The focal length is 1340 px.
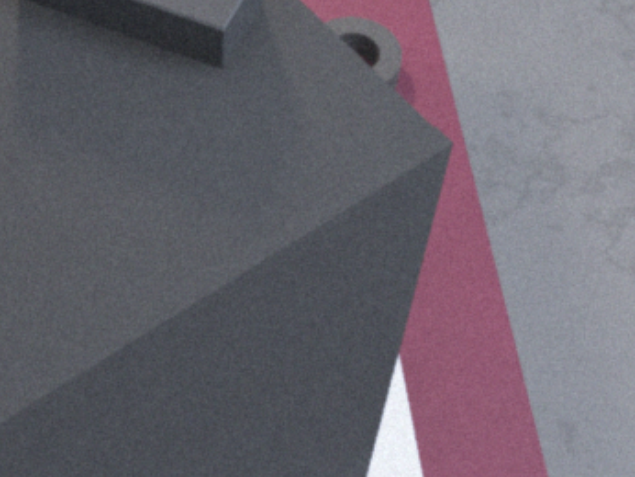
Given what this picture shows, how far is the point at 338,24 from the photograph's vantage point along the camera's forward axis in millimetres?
828

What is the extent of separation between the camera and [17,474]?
1.350 ft

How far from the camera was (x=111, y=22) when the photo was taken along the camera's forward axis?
46.6 cm

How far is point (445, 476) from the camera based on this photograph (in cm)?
68.2

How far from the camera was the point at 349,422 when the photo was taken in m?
0.59

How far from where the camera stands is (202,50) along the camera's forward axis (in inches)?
18.06

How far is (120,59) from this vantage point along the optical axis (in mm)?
463

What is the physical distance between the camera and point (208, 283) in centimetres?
41.3
